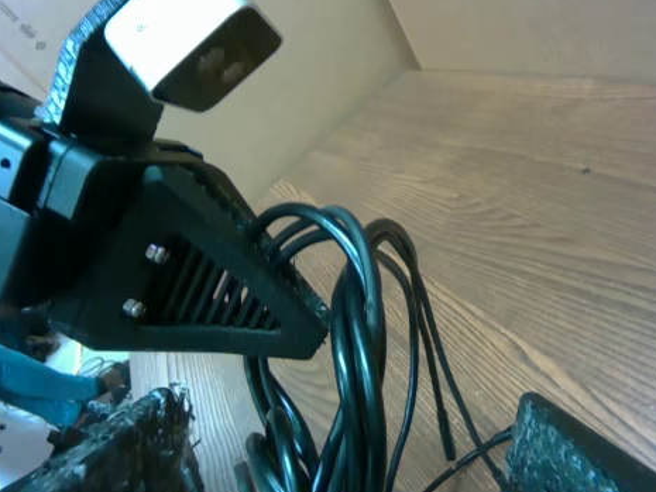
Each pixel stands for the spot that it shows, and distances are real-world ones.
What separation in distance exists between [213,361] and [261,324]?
53.5cm

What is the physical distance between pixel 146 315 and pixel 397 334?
1.221 feet

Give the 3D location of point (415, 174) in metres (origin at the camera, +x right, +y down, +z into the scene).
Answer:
(0.135, -0.111, 0.698)

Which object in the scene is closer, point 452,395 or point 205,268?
point 205,268

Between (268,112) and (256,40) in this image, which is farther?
(268,112)

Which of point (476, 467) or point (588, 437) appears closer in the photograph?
point (588, 437)

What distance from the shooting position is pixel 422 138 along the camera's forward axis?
30.08 inches

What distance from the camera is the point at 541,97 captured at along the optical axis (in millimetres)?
650

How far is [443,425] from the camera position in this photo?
15.50 inches

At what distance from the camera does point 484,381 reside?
0.400 metres

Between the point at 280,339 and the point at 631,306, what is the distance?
0.344 metres

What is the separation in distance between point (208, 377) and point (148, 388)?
132mm

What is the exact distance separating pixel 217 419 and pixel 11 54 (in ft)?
2.151

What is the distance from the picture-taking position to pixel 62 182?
0.126 meters

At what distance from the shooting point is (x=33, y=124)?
129 millimetres

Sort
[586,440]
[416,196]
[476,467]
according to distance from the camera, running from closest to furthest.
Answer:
[586,440], [476,467], [416,196]

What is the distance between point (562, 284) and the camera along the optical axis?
42.2 centimetres

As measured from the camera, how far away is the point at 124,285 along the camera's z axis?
0.150m

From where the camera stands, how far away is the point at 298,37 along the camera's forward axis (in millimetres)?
909

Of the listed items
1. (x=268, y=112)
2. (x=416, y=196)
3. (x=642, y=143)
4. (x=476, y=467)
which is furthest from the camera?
(x=268, y=112)

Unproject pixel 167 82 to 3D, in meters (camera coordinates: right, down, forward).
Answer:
(-0.047, -0.048, 0.137)

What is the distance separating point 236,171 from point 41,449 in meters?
0.655

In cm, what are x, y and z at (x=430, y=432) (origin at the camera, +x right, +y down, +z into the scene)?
(9.1, 16.4, 39.7)
